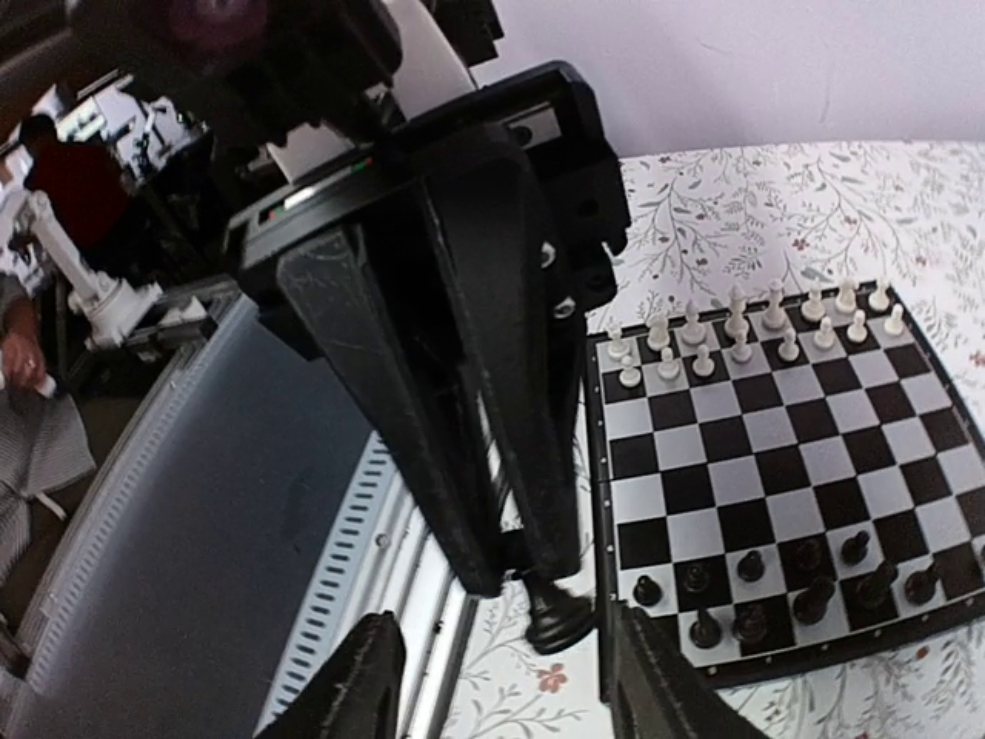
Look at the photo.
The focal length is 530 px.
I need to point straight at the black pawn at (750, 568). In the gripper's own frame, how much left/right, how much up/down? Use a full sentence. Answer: To line the gripper up with the black pawn at (750, 568) in its own frame, it should move 14.2cm to the right and 12.3cm down.
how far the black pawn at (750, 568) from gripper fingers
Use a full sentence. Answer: From the fingertips, the distance to the black pawn at (750, 568) comes to 22.2cm.
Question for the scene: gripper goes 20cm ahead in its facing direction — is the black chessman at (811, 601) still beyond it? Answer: No
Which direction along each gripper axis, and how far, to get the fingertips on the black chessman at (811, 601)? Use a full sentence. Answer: Using the gripper's own axes, the move from the fingertips to the black chessman at (811, 601) is 16.8cm to the right, 12.2cm down and 8.8cm forward.
